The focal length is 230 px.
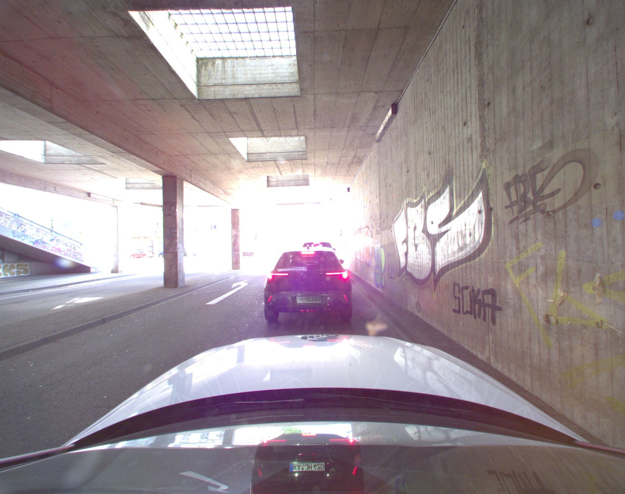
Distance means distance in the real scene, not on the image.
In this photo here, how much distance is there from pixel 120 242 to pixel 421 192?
1905 centimetres

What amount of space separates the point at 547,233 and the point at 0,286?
18.1 m

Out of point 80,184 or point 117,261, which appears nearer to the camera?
point 80,184

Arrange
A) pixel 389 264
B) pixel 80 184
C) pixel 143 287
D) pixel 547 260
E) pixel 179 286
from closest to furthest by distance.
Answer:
1. pixel 547 260
2. pixel 389 264
3. pixel 179 286
4. pixel 143 287
5. pixel 80 184

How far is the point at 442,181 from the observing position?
3743 millimetres

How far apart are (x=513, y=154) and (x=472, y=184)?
627 mm

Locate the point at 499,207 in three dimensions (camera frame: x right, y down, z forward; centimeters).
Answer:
(203, -42, 260)

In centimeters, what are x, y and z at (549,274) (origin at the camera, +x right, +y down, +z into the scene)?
(204, 25, 206)

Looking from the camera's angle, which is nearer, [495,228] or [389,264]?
[495,228]

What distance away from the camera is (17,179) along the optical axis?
10.4m

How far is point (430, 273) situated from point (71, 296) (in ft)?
36.8

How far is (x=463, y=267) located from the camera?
128 inches

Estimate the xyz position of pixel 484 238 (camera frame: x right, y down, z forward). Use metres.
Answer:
(2.03, -0.08, 2.83)

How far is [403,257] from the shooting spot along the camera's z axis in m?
5.51

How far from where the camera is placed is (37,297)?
8043mm

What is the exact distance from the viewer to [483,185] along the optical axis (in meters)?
2.83

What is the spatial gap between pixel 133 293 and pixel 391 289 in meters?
7.96

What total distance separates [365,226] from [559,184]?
7.58m

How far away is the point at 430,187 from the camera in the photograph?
413cm

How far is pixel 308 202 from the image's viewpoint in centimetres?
1776

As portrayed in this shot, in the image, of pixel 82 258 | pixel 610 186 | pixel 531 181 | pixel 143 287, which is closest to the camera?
pixel 610 186

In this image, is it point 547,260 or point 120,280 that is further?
point 120,280

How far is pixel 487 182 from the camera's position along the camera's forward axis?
2.76 meters
